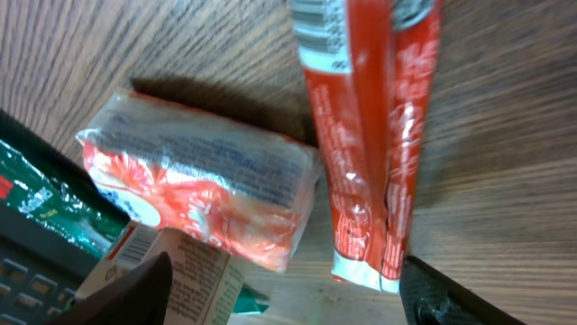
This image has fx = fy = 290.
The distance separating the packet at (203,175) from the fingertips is 4 centimetres.
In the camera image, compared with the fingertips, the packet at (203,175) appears higher.
